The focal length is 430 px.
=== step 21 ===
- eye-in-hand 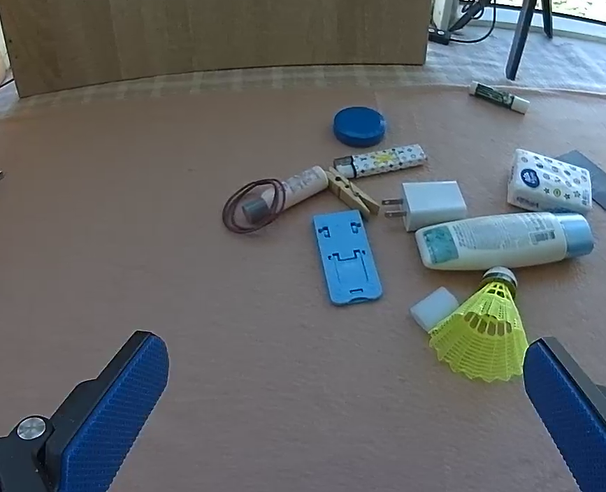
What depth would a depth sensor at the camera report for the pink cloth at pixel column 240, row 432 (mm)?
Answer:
246 mm from the camera.
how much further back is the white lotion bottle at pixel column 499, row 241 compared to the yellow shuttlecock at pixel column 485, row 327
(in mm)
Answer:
51 mm.
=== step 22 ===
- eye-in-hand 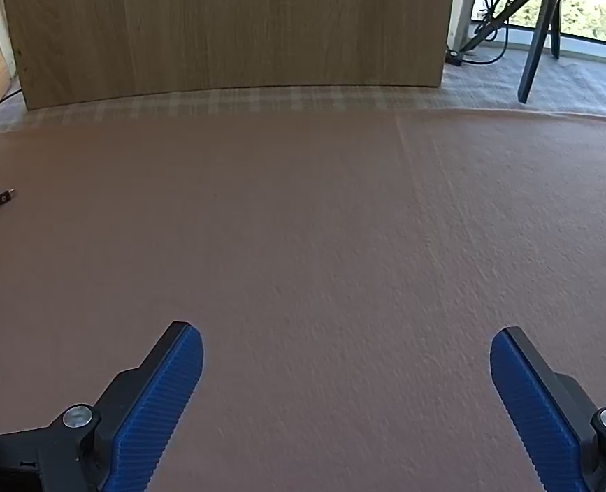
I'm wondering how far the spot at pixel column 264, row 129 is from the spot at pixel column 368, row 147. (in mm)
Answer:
About 109 mm, straight-line.
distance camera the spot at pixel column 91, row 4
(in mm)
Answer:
Roughly 399 mm.
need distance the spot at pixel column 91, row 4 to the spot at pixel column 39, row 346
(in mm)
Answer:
Roughly 373 mm in a straight line.
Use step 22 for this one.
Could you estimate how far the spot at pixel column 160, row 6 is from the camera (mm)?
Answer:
Maybe 411 mm.
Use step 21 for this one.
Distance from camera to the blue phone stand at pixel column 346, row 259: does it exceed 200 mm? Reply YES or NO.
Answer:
YES
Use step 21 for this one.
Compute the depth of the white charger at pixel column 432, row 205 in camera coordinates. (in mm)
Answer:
Approximately 317 mm.
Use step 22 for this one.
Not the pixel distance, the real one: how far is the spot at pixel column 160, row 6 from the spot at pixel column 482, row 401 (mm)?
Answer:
The distance is about 493 mm.
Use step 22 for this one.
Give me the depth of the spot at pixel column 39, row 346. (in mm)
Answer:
Roughly 290 mm from the viewpoint.
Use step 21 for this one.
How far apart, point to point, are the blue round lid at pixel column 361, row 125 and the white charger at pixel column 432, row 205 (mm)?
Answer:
Looks like 118 mm.
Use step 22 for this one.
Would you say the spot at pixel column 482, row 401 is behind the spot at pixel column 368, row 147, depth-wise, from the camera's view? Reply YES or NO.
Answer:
NO
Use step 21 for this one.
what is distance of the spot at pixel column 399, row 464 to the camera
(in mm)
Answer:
Somewhere near 229 mm.
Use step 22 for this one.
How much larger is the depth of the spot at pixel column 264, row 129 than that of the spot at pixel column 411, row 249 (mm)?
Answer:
Looks like 93 mm.
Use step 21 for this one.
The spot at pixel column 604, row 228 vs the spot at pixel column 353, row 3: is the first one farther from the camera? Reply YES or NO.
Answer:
NO
